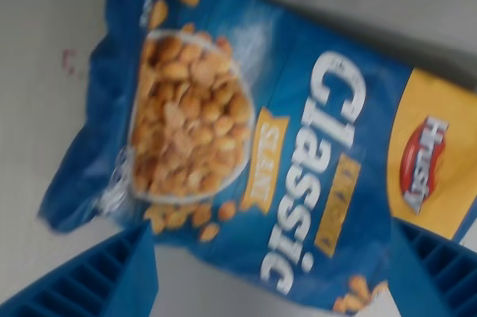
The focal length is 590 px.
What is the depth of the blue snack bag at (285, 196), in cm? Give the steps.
Physical span ~ 13.8 cm
Endpoints: (258, 284), (336, 35)
Span in pixels = sqrt((336 - 258)**2 + (284 - 35)**2) = 261 px
Distance from the camera = focal length * physical span / span in pixels = 590 * 13.8 / 261 = 31.2 cm
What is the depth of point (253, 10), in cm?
28.7
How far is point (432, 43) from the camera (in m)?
0.304
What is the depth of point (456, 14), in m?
0.298
